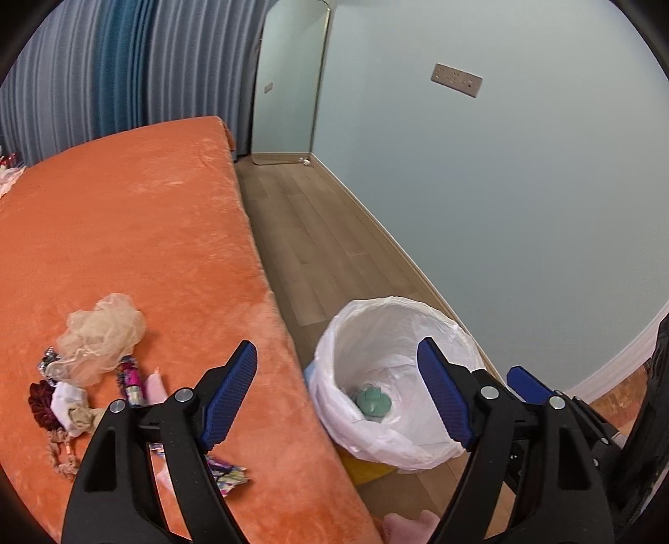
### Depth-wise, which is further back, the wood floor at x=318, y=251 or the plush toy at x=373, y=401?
The wood floor is further.

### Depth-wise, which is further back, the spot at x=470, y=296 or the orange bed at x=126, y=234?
The spot at x=470, y=296 is further.

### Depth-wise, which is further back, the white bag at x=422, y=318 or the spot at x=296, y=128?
The spot at x=296, y=128 is further.

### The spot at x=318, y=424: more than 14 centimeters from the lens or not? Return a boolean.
True

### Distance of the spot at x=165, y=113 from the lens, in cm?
I'd say 124.4 centimeters.

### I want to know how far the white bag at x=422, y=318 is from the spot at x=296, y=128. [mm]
Around 1932 millimeters, point to point.

